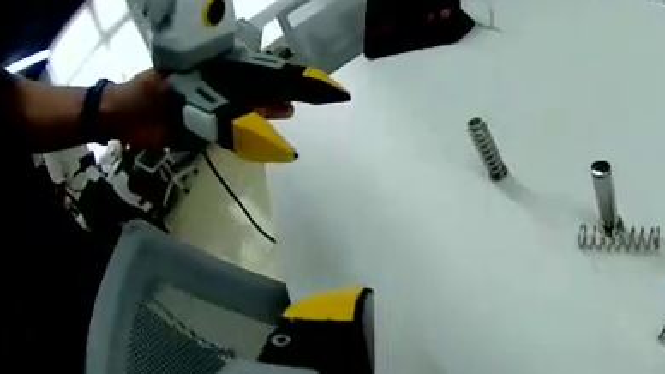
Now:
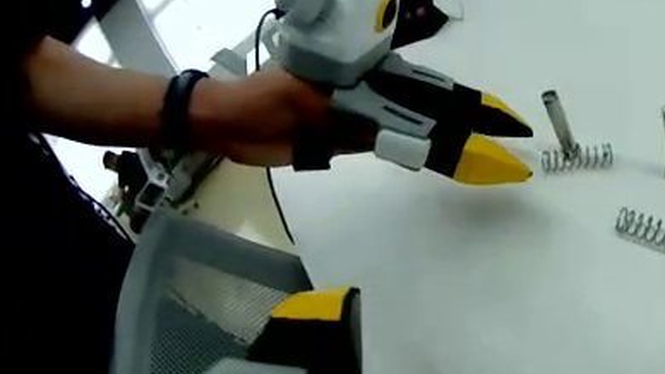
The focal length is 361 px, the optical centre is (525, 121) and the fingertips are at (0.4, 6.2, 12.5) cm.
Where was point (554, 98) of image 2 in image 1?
[606, 172]
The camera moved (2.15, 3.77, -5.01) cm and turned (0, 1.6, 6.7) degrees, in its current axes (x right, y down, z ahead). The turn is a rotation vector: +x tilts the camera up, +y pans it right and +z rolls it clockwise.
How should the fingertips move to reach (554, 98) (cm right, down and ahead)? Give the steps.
Same point in image 1: (606, 172)
Lens distortion: small
Without the rotation = (606, 172) rotated by (0, -1.6, -6.7) degrees = (601, 163)
Parallax in y = 163 - 98 = 65 px
Pixels from centre = 163 - 121 = 42 px
Depth = (focal length × move down - pixels from centre × move ahead) / parallax = (361 × 3.77 - 42 × (-5.01)) / 65 = (1360.97 - (-210.42)) / 65 = 1571.39 / 65 = 24.2 cm
Right of the camera = (x - centre x) × depth / focal length = (554 - 525) × 24.2 / 361 = 1.9 cm
Down from the camera = (y - centre y) × depth / focal length = (98 - 121) × 24.2 / 361 = -1.5 cm
From the fingertips = (right, down, depth) - fingertips = (1.9, -1.5, 24.2) - (0.4, 6.2, 12.5) = (1.5, -7.7, 11.7) cm
If I closed now, would that point be between the fingertips? no
